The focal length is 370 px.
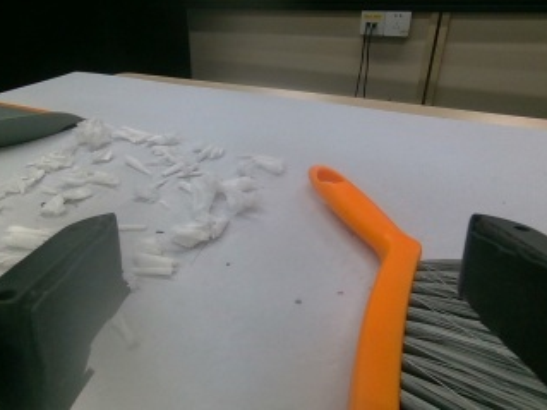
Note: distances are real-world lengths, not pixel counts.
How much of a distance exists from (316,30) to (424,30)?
38.5 centimetres

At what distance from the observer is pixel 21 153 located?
0.341 metres

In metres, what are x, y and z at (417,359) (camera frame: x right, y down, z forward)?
(0.055, 0.059, 0.145)

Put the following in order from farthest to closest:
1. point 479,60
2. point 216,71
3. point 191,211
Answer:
point 216,71 → point 479,60 → point 191,211

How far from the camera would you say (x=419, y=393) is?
13.9 centimetres

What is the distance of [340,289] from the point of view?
190 mm

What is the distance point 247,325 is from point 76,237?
11.0 cm

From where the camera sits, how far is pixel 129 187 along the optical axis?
0.280m

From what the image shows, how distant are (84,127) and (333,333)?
0.339 m

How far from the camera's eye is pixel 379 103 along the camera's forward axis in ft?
1.667

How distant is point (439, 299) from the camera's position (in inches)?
6.41

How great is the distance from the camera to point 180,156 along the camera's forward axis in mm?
326

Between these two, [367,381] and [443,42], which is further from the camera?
[443,42]

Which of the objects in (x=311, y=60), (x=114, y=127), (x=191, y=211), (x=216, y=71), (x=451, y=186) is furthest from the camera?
(x=216, y=71)

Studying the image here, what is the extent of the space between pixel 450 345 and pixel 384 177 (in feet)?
0.523

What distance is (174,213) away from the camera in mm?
249

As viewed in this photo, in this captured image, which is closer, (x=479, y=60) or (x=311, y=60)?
(x=479, y=60)

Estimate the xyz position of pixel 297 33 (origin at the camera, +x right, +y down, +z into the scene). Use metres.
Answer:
(0.093, -0.675, 1.464)

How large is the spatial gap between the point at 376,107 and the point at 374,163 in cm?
21.4

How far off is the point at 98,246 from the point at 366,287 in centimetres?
14.4

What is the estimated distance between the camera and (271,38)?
1514 mm

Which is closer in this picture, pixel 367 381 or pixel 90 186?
pixel 367 381

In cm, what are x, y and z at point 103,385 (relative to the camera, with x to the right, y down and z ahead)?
(-6.8, 7.2, 14.6)
